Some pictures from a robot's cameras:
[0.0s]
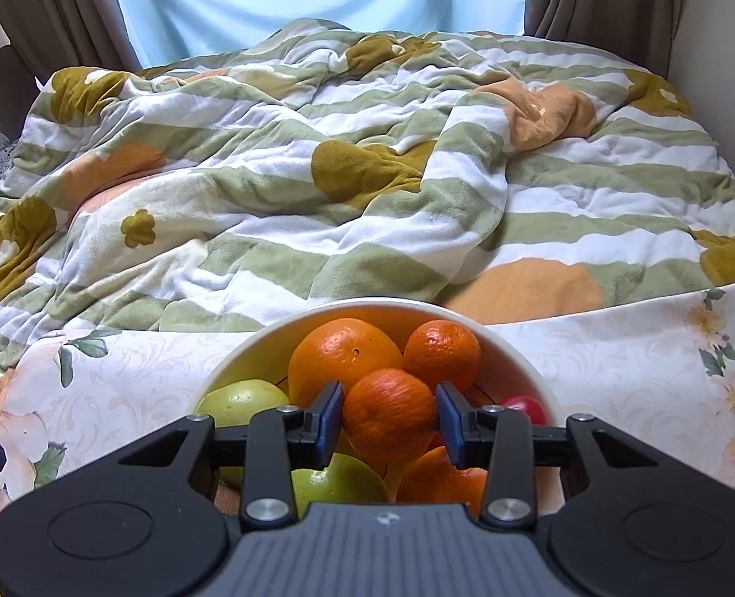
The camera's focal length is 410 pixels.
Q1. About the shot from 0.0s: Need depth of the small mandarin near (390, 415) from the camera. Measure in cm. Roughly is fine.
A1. Looks like 13 cm.

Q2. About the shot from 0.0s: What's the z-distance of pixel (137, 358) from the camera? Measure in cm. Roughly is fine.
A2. Looks like 26 cm.

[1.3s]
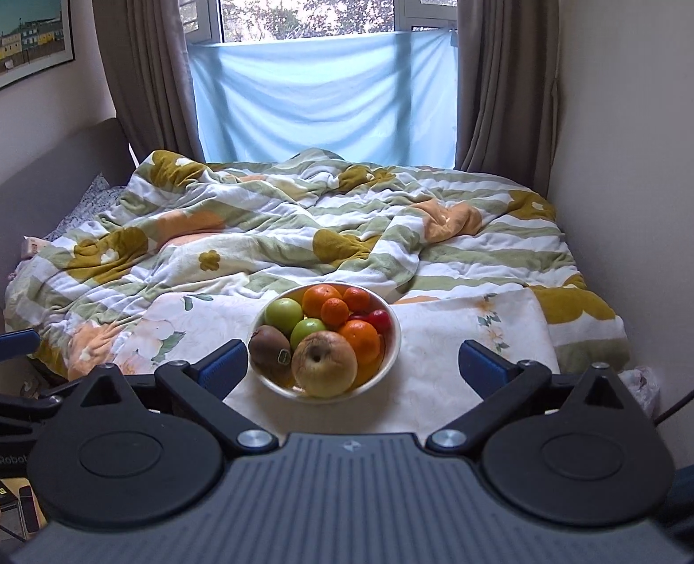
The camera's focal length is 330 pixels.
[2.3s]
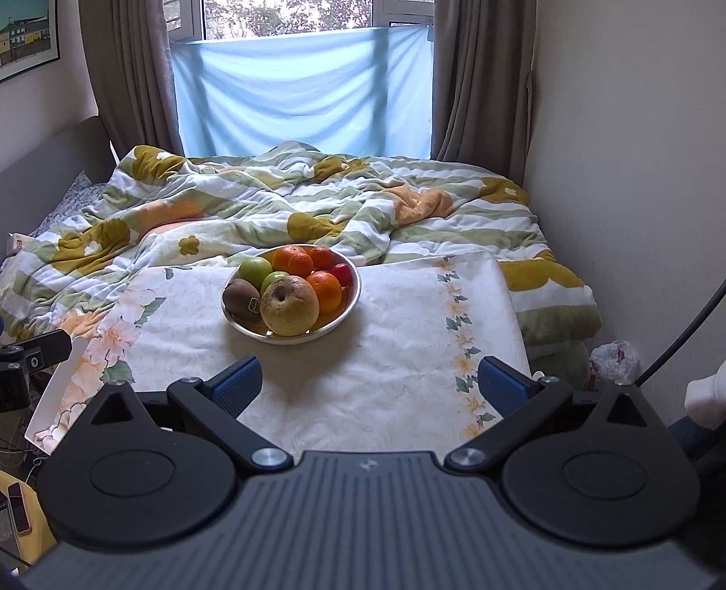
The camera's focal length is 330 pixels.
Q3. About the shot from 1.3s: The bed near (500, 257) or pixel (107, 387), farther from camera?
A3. The bed near (500, 257) lies farther out.

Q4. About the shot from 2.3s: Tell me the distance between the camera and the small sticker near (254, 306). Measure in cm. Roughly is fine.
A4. Roughly 43 cm.

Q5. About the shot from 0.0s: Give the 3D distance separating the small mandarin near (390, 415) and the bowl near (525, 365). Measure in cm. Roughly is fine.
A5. It's about 9 cm.

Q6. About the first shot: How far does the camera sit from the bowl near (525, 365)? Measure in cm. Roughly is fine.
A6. Estimated at 19 cm.

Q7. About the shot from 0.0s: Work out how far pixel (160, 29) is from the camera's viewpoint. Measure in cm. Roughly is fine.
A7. I'd estimate 107 cm.

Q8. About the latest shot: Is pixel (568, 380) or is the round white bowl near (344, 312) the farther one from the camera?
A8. Looks like pixel (568, 380).

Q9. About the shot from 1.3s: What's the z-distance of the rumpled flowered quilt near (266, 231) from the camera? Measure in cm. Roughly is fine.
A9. Around 95 cm.

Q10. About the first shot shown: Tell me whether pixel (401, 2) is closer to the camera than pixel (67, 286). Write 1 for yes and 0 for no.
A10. 0

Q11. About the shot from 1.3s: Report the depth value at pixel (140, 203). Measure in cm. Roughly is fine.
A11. Somewhere near 105 cm.

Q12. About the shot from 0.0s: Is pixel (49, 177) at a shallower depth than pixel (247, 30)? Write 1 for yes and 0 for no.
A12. 1

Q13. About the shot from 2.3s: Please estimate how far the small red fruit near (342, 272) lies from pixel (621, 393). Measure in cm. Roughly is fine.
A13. Looks like 42 cm.

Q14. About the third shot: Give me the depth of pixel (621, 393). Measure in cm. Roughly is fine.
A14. Close to 7 cm.

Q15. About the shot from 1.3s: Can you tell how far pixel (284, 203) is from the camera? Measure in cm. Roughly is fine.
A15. Somewhere near 104 cm.

